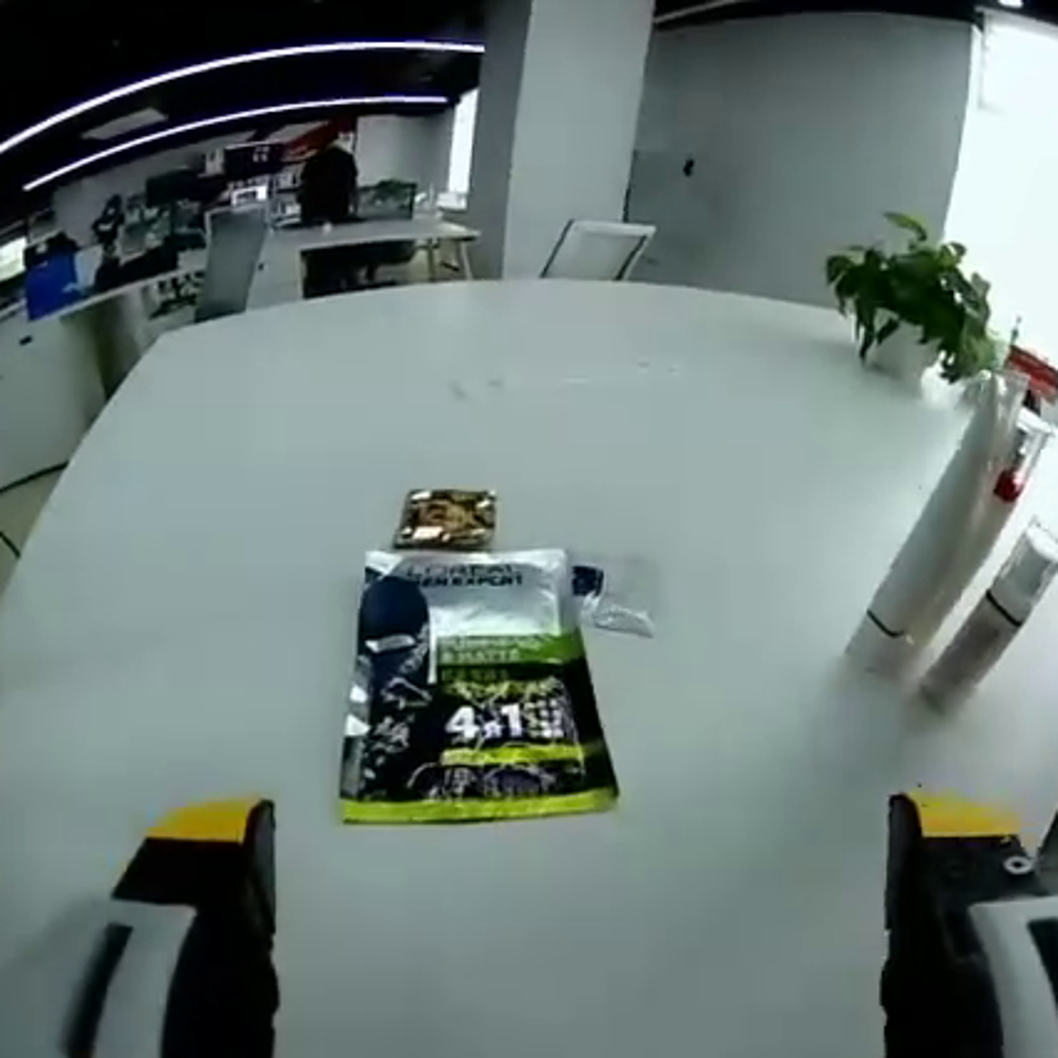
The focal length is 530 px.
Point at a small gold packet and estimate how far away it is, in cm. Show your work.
Pixel: (445, 517)
Endpoints: (401, 519), (495, 519)
Span in the image = 495 − 401 = 94 px
Physical span ≈ 6.4 cm
Distance from the camera = focal length × physical span ÷ span in the image = 530 × 6.4 ÷ 94 = 36.1 cm
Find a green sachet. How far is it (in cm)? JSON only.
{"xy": [470, 699], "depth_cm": 23.5}
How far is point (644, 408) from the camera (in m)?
0.516
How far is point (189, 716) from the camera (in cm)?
20.0
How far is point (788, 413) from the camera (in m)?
0.575
